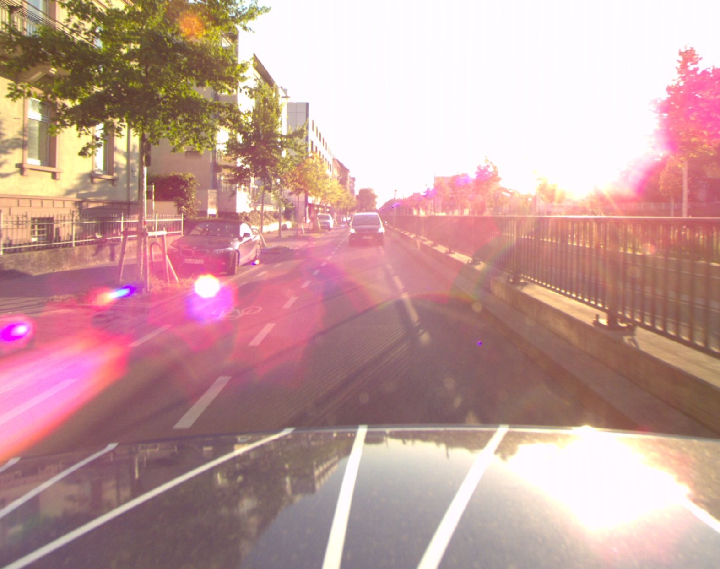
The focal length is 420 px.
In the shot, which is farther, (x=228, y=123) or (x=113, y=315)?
(x=228, y=123)

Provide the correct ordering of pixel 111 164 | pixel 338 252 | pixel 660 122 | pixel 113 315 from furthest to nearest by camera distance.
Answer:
pixel 338 252 → pixel 111 164 → pixel 660 122 → pixel 113 315

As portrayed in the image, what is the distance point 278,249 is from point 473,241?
11.1m

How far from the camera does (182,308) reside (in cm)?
791

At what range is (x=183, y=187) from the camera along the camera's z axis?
20.4 metres

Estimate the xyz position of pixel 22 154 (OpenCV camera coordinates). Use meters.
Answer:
(-9.16, -3.54, 10.98)

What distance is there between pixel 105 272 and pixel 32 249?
6.67 feet

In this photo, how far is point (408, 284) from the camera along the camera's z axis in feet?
32.2

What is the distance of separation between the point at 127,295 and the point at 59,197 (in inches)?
287

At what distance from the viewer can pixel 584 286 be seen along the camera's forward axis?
13.8 ft

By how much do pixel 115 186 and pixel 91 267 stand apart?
17.5ft

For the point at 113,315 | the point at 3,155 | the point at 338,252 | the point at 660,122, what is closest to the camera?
the point at 113,315

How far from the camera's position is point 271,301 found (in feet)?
27.5

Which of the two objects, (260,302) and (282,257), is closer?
(260,302)

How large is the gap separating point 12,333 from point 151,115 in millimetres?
3774

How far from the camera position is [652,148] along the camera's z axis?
11.7 m

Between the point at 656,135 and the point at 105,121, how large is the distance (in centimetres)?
1351

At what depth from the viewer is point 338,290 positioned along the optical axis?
30.5 feet

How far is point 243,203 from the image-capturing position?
26.1 m

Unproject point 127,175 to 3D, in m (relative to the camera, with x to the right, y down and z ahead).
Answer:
(-9.08, -4.27, 15.85)

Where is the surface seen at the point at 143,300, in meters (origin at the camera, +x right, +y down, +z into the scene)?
(-3.94, 0.24, 7.77)

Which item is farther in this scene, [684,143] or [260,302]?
[684,143]

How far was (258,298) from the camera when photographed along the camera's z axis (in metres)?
8.78
